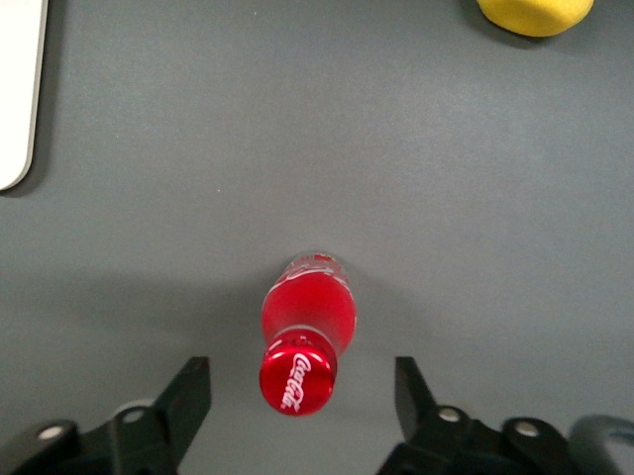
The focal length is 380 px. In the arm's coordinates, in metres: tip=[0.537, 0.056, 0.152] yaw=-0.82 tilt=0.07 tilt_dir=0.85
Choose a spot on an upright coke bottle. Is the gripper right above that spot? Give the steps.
Upright coke bottle: pixel (304, 342)
Where the gripper would land: (297, 369)
Error right in the picture ≈ 0.003 m
Error up in the picture ≈ 0.011 m
Picture right, in the arm's axes = (cos(yaw), sin(yaw)) = (cos(-0.82), sin(-0.82)) = (0.682, -0.731)
Picture up, in the arm's axes = (-sin(yaw), cos(yaw)) = (0.731, 0.682)
Move = error right · picture right + error up · picture up = 0.003 · (0.682, -0.731) + 0.011 · (0.731, 0.682) = (0.010, 0.005) m
New position = tip + move = (0.537, 0.056) + (0.010, 0.005) = (0.547, 0.061) m
Length of the move = √(0.010² + 0.005²) = 0.011 m
Lined up (within 0.02 m)? 0.011 < 0.02, so yes
